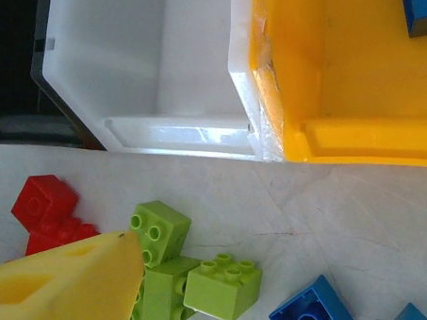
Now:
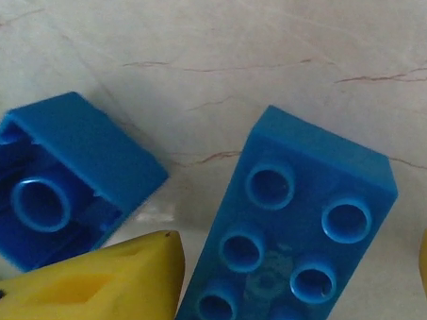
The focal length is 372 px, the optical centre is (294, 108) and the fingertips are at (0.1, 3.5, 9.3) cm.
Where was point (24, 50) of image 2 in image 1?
[299, 247]
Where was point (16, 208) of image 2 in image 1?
out of view
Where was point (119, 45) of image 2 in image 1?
[343, 257]
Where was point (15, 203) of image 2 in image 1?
out of view
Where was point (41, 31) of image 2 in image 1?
[309, 241]
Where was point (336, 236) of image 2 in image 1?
out of view
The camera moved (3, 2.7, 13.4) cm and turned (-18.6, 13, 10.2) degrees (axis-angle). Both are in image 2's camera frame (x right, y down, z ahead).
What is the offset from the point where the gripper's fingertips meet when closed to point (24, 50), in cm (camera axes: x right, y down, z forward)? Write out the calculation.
Match in image 1: (299, 247)
Lens distortion: small
With the camera's turn undone = (299, 247) rotated by (18.6, -13, -10.2) degrees = (229, 126)
Shift in x = 229 − 24 = 205 px
Pixels from centre = 229 − 294 = -65 px
Depth = (focal length × move right − pixels from centre × move ahead) / shift = (372 × 3 − (-65) × 13.4) / 205 = (1116 − (-871)) / 205 = 1987 / 205 = 9.7 cm
Right of the camera ≈ -7.2 cm
Down from the camera ≈ -1.5 cm
Offset = (right, down, depth) − fingertips = (-7.2, -1.5, 9.7) − (0.1, 3.5, 9.3) = (-7.3, -5.0, 0.4) cm
Between the fingers? no
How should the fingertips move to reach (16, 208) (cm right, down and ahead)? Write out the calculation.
Match in image 1: out of view, so can't triangulate
Estimated depth ≈ 8.0 cm
Right of the camera = (x − centre x) × depth / focal length = (16 − 294) × 8.0 / 372 = -6.0 cm
Down from the camera = (y − centre y) × depth / focal length = (208 − 108) × 8.0 / 372 = 2.2 cm
Offset = (right, down, depth) − fingertips = (-6.0, 2.2, 8.0) − (0.1, 3.5, 9.3) = (-6.1, -1.3, -1.3) cm
Between the fingers? no
